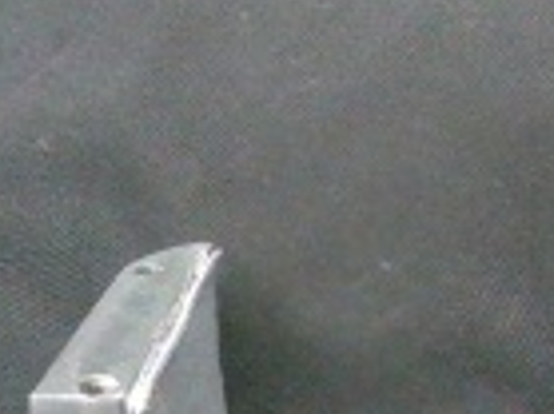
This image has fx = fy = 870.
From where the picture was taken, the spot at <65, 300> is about 0.12 m away.
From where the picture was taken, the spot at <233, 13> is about 0.16 m away.
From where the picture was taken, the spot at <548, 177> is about 0.13 m away.
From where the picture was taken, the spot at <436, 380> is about 0.11 m away.
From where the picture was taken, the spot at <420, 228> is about 0.12 m away.
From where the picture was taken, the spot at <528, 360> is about 0.11 m away.
